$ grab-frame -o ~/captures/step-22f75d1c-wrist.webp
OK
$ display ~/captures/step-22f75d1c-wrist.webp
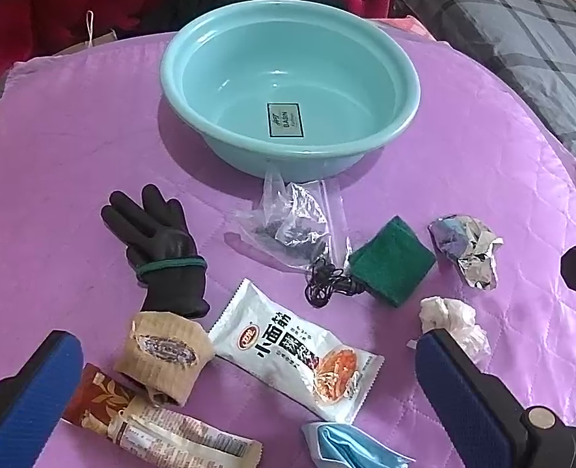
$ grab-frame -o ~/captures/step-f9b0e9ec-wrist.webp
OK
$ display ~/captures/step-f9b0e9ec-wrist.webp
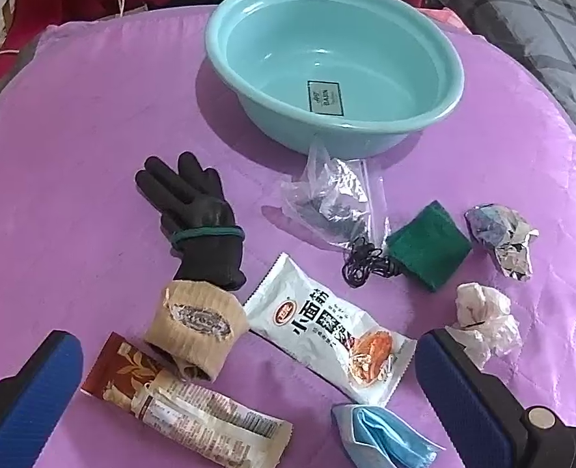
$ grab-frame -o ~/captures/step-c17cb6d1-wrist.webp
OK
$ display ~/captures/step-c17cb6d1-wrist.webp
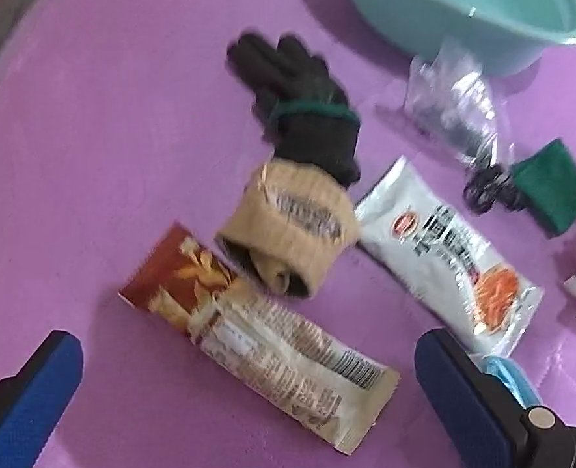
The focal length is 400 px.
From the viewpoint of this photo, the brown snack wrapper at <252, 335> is 21 cm away.
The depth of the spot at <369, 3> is 30 cm.
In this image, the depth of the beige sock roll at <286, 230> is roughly 20 cm.
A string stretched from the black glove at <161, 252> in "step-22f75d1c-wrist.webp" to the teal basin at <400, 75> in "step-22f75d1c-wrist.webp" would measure 31 cm.
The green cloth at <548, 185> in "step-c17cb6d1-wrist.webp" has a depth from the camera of 27 cm.
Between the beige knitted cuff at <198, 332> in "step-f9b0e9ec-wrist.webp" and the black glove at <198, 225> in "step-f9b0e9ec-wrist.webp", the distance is 9 cm.
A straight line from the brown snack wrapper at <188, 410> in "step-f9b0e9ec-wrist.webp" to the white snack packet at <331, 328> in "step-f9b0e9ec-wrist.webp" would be 13 cm long.
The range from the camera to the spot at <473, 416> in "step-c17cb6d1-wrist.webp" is 8 cm.
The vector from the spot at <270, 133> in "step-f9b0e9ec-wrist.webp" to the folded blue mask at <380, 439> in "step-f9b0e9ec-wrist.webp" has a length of 29 cm.
